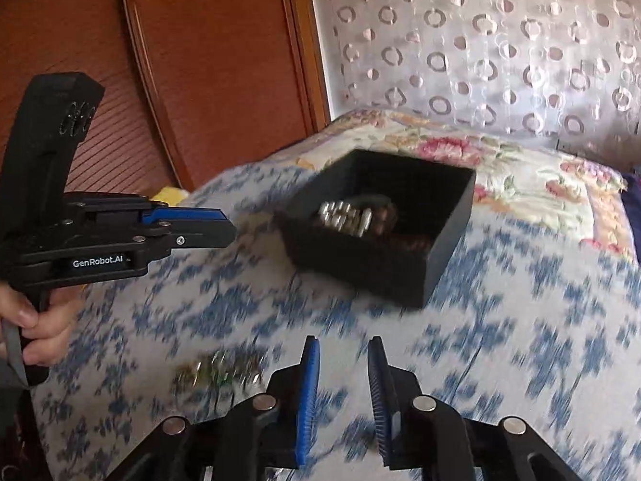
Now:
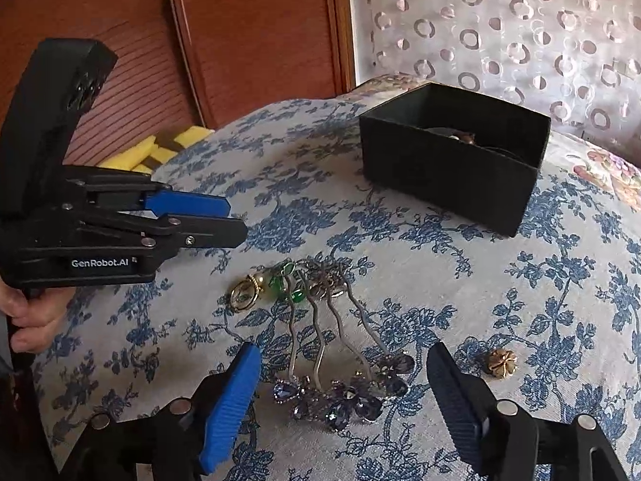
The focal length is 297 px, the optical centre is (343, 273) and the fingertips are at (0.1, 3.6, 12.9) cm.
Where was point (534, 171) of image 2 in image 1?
[424, 255]
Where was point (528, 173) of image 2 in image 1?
[416, 260]
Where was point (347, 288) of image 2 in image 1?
[261, 375]
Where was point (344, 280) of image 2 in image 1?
[260, 367]
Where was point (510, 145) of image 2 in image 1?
[435, 204]
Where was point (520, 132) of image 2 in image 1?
[443, 191]
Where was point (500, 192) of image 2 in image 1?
[397, 276]
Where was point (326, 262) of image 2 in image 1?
[249, 350]
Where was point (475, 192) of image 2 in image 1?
[377, 275]
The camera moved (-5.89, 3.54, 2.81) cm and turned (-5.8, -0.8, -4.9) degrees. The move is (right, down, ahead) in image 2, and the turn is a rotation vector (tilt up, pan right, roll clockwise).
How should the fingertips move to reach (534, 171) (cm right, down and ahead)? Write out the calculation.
Match in image 1: (424, 255)
Lens distortion: too large to triangulate
Estimated depth: about 13.6 cm
Right of the camera: about 10.8 cm
Down from the camera: about -5.8 cm
From the fingertips = (right, down, depth) - fingertips = (10.8, -5.8, 13.6) - (0.1, 3.6, 12.9) = (10.7, -9.4, 0.7) cm
Between the fingers? no
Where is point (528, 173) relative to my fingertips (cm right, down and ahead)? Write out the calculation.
Match in image 1: (416, 260)
Lens distortion: too large to triangulate
Estimated depth: about 13.9 cm
Right of the camera: about 10.6 cm
Down from the camera: about -5.7 cm
From the fingertips = (right, down, depth) - fingertips = (10.6, -5.7, 13.9) - (0.1, 3.6, 12.9) = (10.5, -9.3, 1.0) cm
Between the fingers? no
